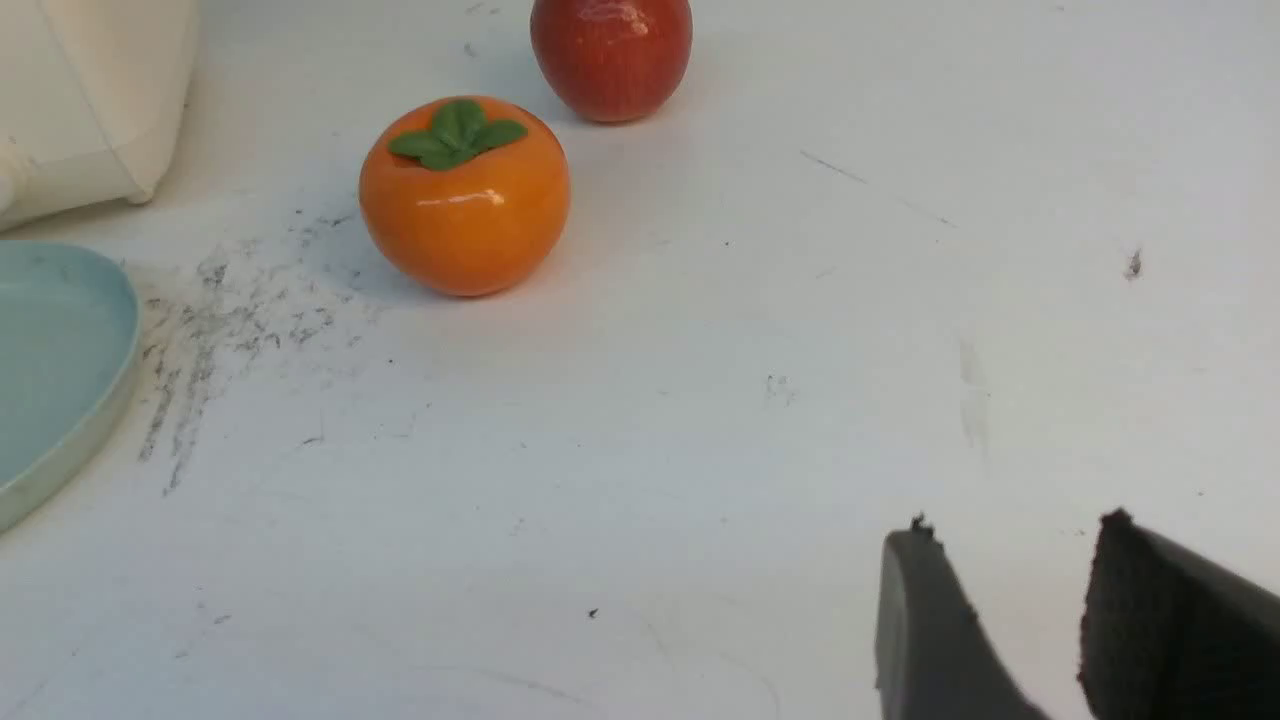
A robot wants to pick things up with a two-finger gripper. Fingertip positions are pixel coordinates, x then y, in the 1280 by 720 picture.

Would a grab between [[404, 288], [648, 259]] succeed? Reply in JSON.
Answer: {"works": false, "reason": "slips"}

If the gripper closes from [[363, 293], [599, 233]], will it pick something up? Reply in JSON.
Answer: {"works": false, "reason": "slips"}

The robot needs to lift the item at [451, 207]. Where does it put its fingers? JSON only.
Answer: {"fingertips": [[357, 233], [580, 186]]}

